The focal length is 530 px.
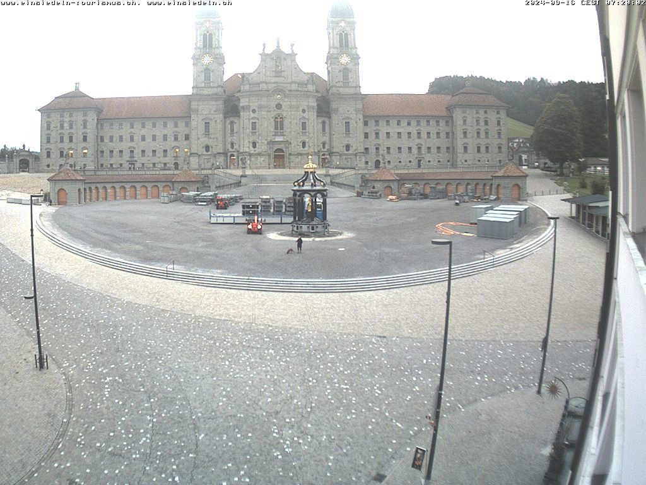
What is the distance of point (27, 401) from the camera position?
641 inches

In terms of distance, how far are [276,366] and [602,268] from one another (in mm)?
23333

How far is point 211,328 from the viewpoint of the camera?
73.2 ft

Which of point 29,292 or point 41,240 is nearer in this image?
point 29,292

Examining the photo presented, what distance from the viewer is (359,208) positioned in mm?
61750

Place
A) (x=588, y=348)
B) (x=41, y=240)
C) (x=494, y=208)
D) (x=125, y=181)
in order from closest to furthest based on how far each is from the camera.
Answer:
(x=588, y=348), (x=41, y=240), (x=494, y=208), (x=125, y=181)

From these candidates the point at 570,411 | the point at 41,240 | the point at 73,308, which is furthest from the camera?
the point at 41,240

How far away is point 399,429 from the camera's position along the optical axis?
14.9 meters

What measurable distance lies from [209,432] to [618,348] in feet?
37.1

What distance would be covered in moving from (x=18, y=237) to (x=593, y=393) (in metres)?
40.8

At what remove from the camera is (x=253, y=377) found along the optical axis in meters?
17.7

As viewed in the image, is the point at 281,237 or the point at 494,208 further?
the point at 494,208

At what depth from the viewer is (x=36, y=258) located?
33625 mm

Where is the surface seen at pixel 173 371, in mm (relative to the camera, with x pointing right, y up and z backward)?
(-5182, -4462, -18219)

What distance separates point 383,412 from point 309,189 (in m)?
29.5

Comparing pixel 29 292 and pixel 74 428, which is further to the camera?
pixel 29 292

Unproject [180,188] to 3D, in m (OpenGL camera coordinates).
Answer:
(-20.82, 7.86, -76.75)

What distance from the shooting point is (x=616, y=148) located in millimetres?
9305

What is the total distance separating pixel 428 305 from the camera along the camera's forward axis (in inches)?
1021

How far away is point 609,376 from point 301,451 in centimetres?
817

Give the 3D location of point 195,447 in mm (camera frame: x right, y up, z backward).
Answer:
(-3335, -5371, -13820)

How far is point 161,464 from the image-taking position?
1310cm

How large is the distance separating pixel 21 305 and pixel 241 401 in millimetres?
15340
